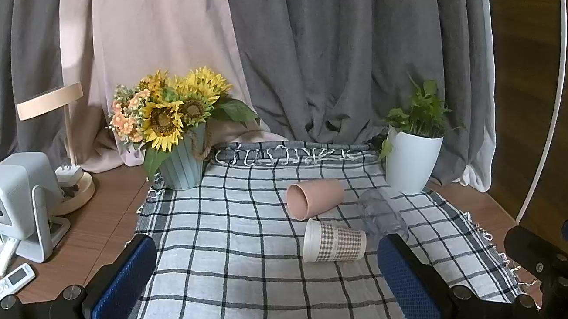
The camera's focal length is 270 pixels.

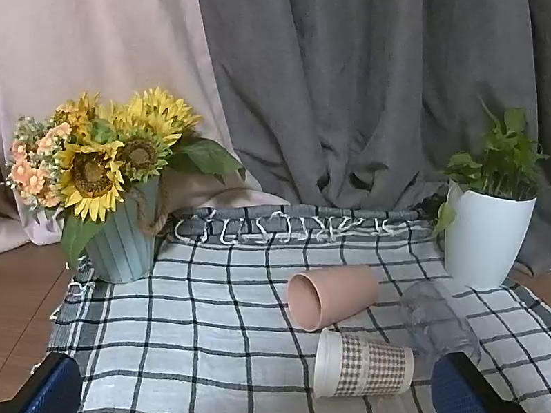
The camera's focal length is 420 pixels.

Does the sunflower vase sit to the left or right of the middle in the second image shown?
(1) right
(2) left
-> 2
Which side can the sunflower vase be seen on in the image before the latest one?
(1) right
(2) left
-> 2
